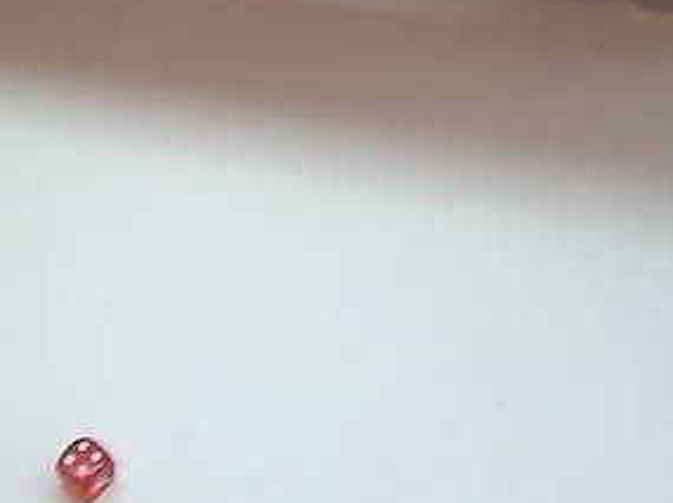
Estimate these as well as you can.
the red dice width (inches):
0.6
